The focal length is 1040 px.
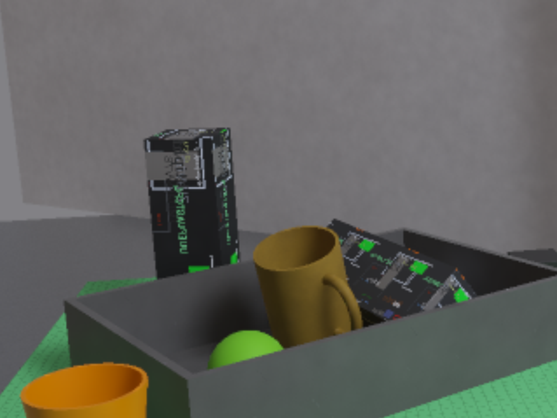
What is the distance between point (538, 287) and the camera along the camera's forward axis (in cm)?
88.7

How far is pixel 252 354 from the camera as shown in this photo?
0.816 meters

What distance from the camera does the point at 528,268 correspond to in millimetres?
953

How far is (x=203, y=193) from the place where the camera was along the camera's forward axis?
1029 millimetres

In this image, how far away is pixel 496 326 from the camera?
86.8cm

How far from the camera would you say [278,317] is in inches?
35.80

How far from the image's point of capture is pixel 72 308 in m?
0.933

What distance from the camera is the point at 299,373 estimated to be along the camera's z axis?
77.4 centimetres

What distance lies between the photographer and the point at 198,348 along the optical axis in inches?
39.76
